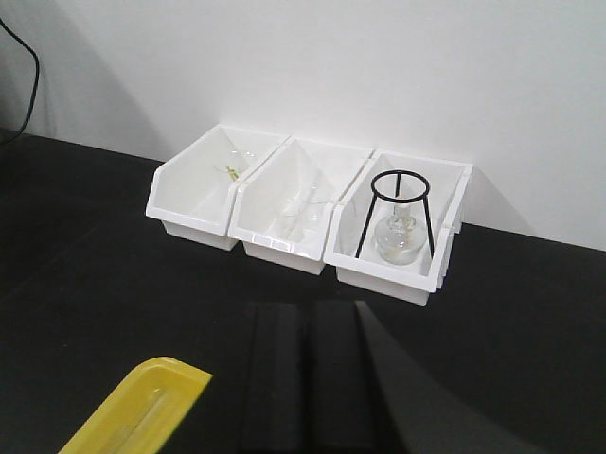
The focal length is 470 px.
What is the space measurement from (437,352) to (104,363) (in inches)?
16.68

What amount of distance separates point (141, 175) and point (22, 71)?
1.266ft

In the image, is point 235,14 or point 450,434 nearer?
point 450,434

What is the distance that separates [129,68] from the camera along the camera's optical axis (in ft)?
3.04

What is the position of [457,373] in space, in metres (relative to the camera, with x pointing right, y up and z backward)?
(0.186, -0.193, -0.562)

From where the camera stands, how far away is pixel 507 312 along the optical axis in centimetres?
63.3

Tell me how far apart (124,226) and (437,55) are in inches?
23.55

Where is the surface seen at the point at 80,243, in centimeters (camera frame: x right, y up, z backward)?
(-38.2, -5.4, -81.3)

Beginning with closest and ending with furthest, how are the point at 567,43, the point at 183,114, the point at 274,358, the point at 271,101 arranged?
the point at 274,358, the point at 567,43, the point at 271,101, the point at 183,114

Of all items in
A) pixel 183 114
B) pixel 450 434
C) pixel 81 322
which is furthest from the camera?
pixel 183 114

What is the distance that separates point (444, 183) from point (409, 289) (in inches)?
8.24

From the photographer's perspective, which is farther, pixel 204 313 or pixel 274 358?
pixel 204 313

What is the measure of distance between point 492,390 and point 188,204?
0.56m

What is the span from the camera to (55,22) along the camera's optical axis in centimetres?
94.1

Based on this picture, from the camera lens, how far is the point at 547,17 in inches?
22.99

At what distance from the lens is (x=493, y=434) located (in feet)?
0.22

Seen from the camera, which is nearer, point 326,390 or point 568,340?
point 326,390

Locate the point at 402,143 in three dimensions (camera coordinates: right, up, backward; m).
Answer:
(0.165, 0.113, -0.767)

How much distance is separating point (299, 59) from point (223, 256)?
13.57 inches

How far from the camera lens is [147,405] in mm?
548

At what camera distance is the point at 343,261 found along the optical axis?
2.110 feet

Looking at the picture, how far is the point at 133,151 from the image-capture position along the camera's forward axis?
1.07 meters

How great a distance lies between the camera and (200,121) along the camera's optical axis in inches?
36.53
